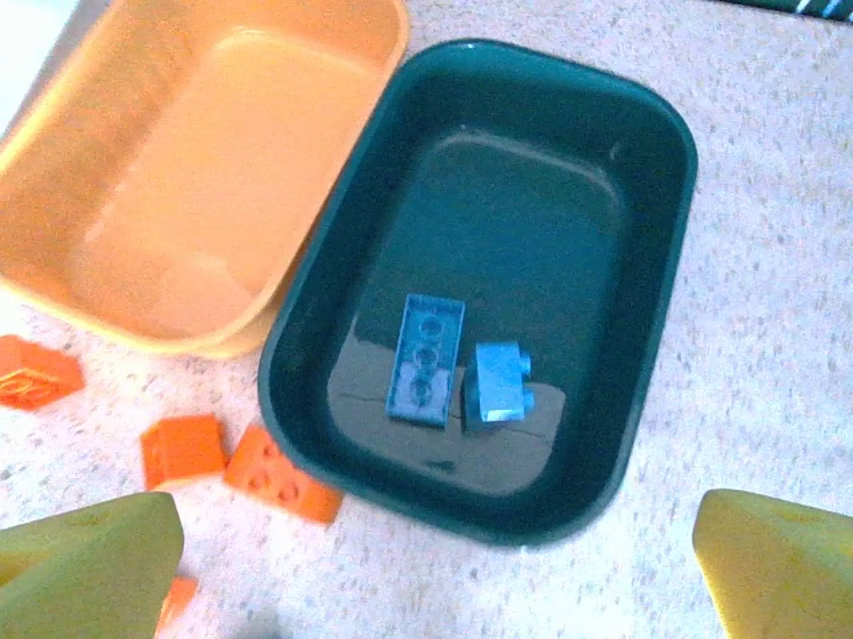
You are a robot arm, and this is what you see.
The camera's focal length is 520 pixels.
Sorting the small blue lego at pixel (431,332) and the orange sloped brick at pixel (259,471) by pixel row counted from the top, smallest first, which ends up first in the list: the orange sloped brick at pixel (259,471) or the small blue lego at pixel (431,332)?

the small blue lego

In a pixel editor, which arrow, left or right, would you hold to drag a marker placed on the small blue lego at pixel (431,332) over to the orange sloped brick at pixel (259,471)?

left

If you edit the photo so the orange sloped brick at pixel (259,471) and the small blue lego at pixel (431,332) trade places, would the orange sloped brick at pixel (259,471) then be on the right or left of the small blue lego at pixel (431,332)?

right

